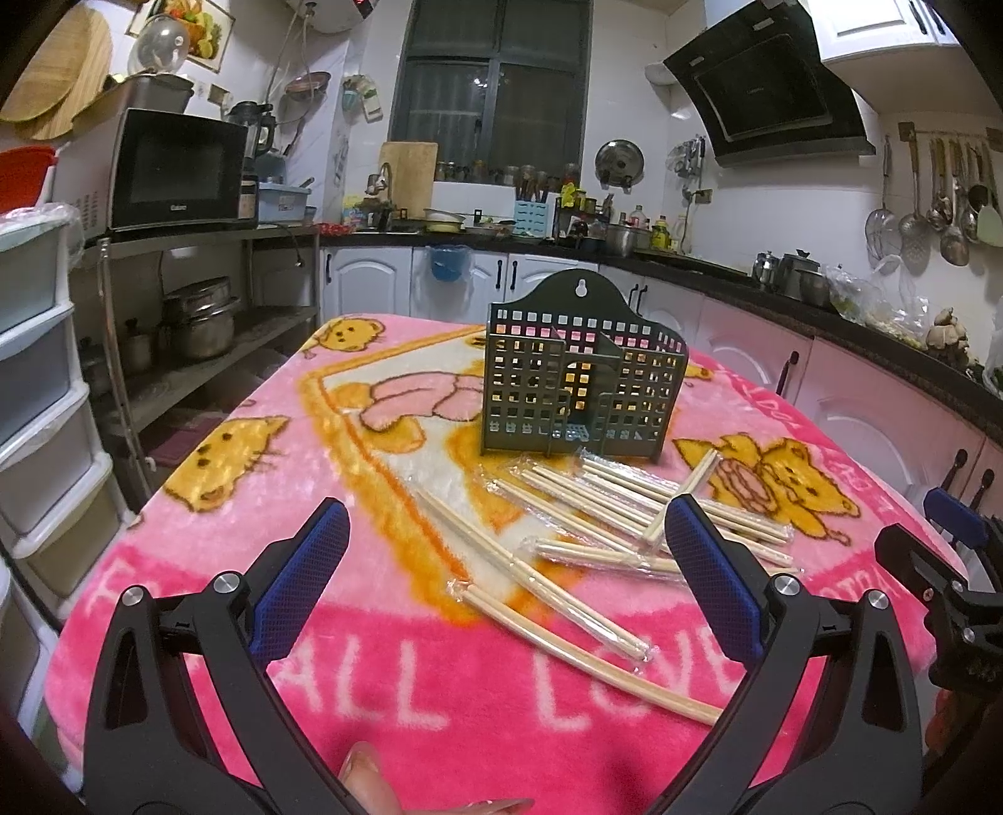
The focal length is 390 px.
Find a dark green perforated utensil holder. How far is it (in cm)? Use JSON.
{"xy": [590, 366], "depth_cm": 33.8}
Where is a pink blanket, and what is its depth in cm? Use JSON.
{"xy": [468, 714], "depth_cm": 13.0}
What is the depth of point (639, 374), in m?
0.322
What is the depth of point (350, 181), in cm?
181.9
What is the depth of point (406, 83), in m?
1.737
